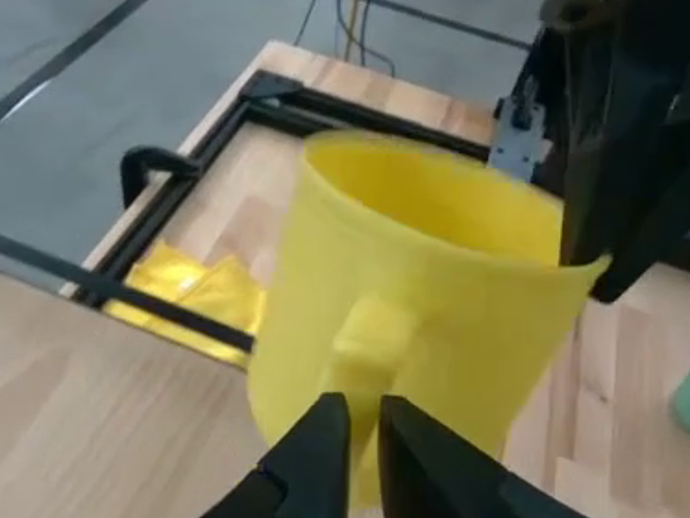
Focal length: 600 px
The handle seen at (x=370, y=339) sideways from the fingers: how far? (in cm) right: 0.2 centimeters
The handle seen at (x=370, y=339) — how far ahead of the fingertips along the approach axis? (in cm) around 1.3 centimeters
